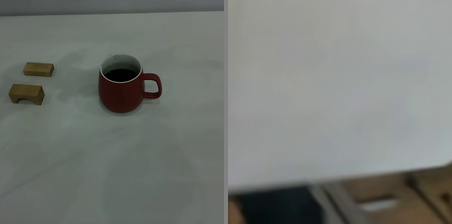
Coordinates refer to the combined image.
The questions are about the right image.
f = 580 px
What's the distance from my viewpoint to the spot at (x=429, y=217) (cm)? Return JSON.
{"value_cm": 327.1}

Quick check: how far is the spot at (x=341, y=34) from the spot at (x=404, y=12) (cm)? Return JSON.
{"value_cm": 5.8}

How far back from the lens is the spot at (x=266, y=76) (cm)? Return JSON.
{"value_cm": 43.9}

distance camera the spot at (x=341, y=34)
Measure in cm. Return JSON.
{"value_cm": 44.8}

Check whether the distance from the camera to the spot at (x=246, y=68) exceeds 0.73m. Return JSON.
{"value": false}

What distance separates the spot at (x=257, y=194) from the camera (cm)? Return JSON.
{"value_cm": 131.3}

